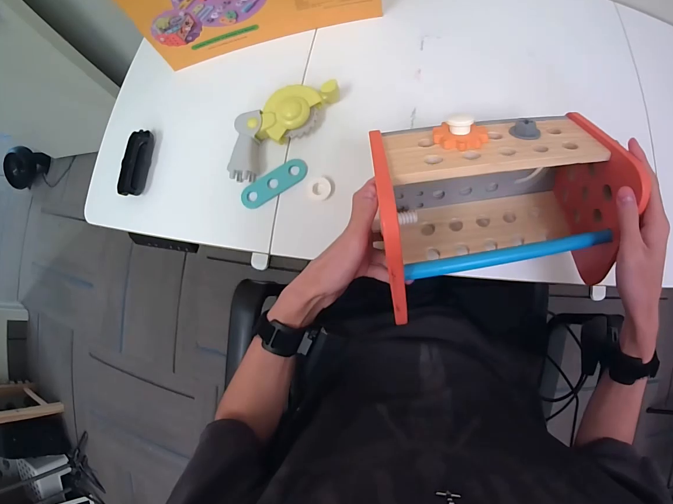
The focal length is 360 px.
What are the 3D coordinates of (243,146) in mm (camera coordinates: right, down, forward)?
(-133, -146, 482)

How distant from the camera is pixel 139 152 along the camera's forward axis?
0.544m

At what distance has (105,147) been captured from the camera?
572mm

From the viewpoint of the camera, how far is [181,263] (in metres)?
1.313

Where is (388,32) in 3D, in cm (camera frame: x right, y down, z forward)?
(8.0, -36.0, 50.7)

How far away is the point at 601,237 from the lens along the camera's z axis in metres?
0.293

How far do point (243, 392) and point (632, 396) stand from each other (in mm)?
431

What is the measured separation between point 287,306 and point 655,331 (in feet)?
1.262

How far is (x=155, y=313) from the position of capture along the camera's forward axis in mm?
1311

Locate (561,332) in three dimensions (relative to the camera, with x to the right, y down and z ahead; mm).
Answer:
(413, 161, 565)

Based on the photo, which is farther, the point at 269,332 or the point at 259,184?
the point at 259,184

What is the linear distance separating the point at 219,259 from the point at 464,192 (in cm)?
106.7

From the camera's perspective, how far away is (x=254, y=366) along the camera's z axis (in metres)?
0.380

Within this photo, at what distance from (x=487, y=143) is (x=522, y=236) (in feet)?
0.491

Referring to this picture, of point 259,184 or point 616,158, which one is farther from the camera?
point 259,184

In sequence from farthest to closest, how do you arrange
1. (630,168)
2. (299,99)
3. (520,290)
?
(520,290)
(299,99)
(630,168)

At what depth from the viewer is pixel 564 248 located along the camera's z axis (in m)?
0.299

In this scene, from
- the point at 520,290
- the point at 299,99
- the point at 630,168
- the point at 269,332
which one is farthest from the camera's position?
the point at 520,290

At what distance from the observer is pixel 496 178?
40.7cm

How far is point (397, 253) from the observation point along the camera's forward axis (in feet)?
0.871

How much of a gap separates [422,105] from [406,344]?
1.145 ft

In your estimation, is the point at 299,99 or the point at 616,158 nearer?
the point at 616,158

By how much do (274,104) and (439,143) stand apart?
0.898 feet
